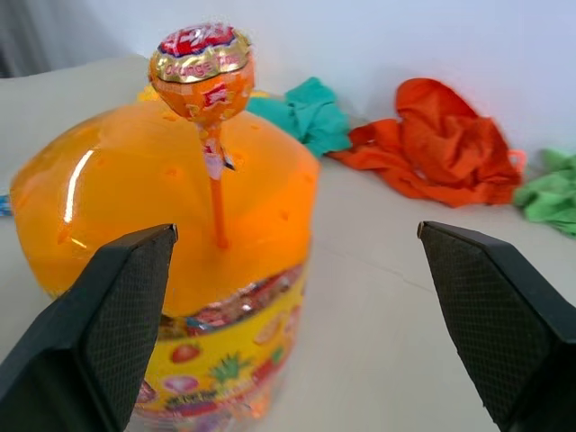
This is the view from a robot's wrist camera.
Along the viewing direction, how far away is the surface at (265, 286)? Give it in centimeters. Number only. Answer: 15.8
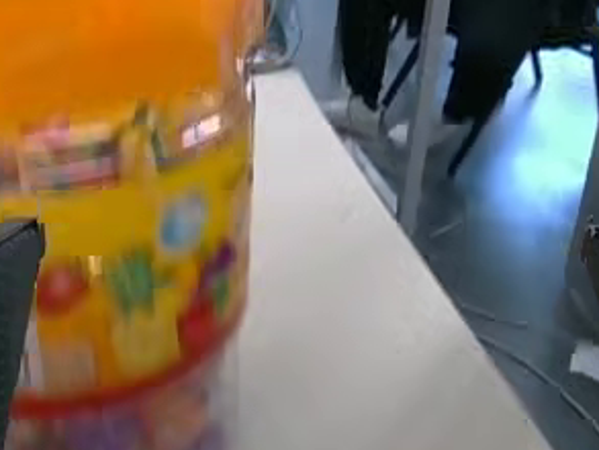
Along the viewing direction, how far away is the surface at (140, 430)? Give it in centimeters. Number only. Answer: 25.3
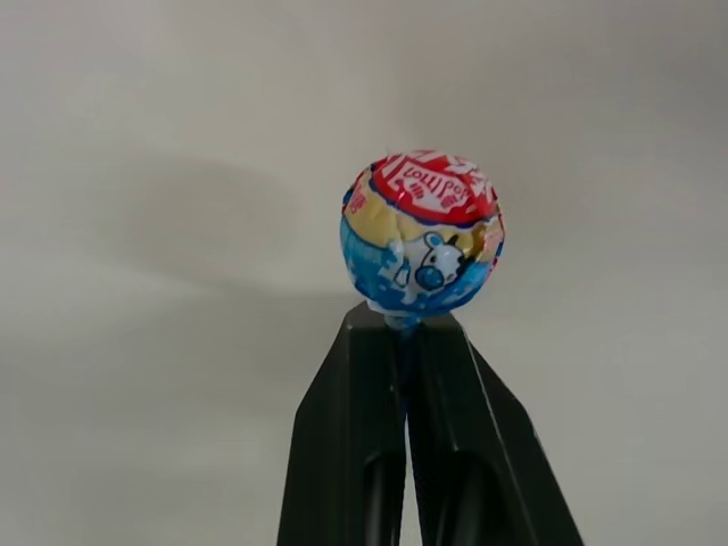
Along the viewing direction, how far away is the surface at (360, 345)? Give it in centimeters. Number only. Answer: 7.4
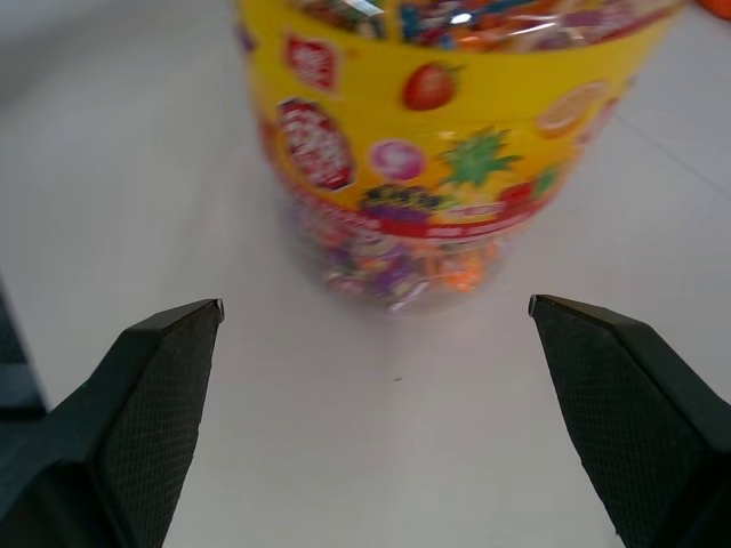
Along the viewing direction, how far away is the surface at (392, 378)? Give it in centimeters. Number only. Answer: 23.1
